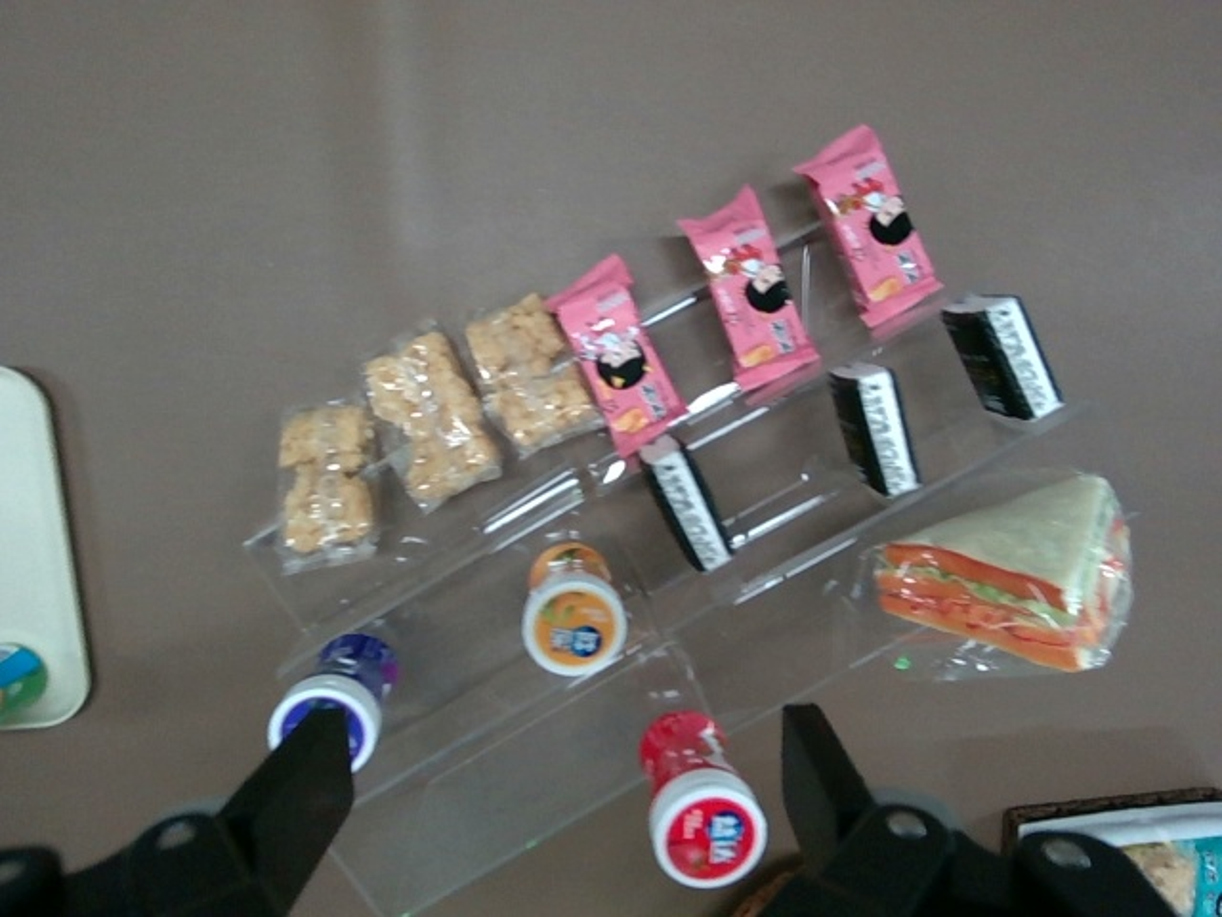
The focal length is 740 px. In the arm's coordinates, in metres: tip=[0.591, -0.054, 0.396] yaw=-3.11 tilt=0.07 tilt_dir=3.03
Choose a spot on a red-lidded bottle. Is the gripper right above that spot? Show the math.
Red-lidded bottle: pixel (703, 816)
Where the gripper would land: (574, 458)
Offset right in the picture ≈ 0.058 m
Offset up in the picture ≈ -0.147 m
Picture right, in the arm's axes = (cos(yaw), sin(yaw)) = (cos(-3.11), sin(-3.11)) = (-1.000, -0.032)
Picture up, in the arm's axes = (-sin(yaw), cos(yaw)) = (0.032, -1.000)
Move = offset right × picture right + offset up × picture up = 0.058 × (-1.000, -0.032) + (-0.147) × (0.032, -1.000) = (-0.063, 0.145) m
New position = tip + move = (0.591, -0.054) + (-0.063, 0.145) = (0.528, 0.091) m
Length of the move = √((-0.063)² + 0.145²) = 0.158 m
Lined up (within 0.02 m)? 0.158 ≥ 0.02, so no
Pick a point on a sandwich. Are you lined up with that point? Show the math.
Sandwich: pixel (1005, 574)
Where the gripper would land: (574, 458)
Offset right in the picture ≈ 0.209 m
Offset up in the picture ≈ -0.035 m
Picture right, in the arm's axes = (cos(yaw), sin(yaw)) = (cos(-3.11), sin(-3.11)) = (-1.000, -0.032)
Picture up, in the arm's axes = (-sin(yaw), cos(yaw)) = (0.032, -1.000)
Move = offset right × picture right + offset up × picture up = 0.209 × (-1.000, -0.032) + (-0.035) × (0.032, -1.000) = (-0.210, 0.028) m
New position = tip + move = (0.591, -0.054) + (-0.210, 0.028) = (0.381, -0.026) m
Length of the move = √((-0.210)² + 0.028²) = 0.212 m
Lined up (within 0.02 m)? 0.212 ≥ 0.02, so no
